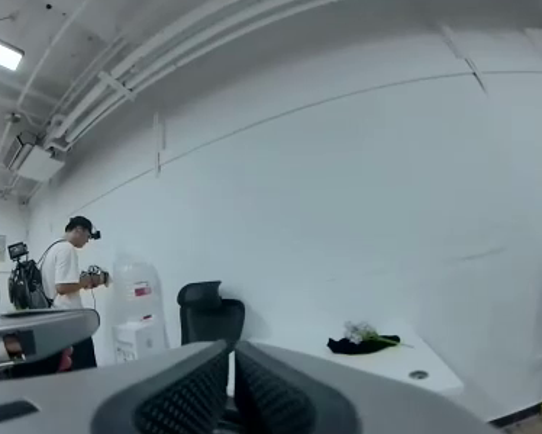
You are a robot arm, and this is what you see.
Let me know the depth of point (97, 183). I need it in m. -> 2.021 m
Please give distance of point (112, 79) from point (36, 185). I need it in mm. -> 3387 mm
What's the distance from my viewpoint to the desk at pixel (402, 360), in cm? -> 70.1 cm
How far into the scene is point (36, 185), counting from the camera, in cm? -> 266.6 cm
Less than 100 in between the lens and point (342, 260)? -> yes
